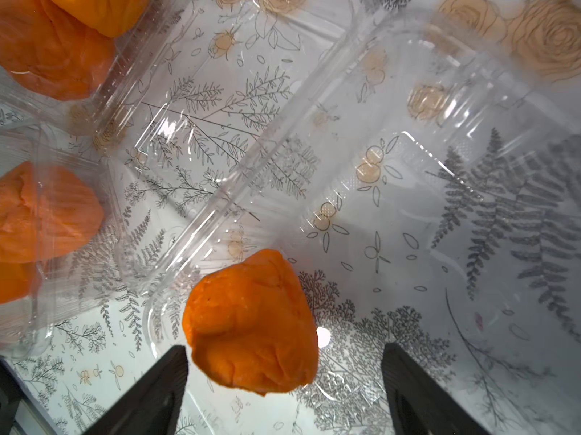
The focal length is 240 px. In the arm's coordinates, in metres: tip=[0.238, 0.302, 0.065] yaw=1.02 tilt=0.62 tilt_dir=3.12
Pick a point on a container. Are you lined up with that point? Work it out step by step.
Container: at (3, 290)
Going straight down, the gripper lands at: (282, 358)
Error right in the image ~ -0.227 m
Error up in the image ~ 0.005 m
Image right, in the arm's axes = (cos(yaw), sin(yaw)) = (cos(1.02), sin(1.02)) = (0.523, 0.852)
Image up, in the arm's axes = (-sin(yaw), cos(yaw)) = (-0.852, 0.523)
Move = error right * image right + error up * image up = -0.227 * (0.523, 0.852) + 0.005 * (-0.852, 0.523) = (-0.123, -0.191) m
New position = tip + move = (0.238, 0.302) + (-0.123, -0.191) = (0.115, 0.111) m
Length of the move = sqrt((-0.123)**2 + (-0.191)**2) = 0.227 m
Lined up (within 0.02 m)? 0.227 >= 0.02, so no
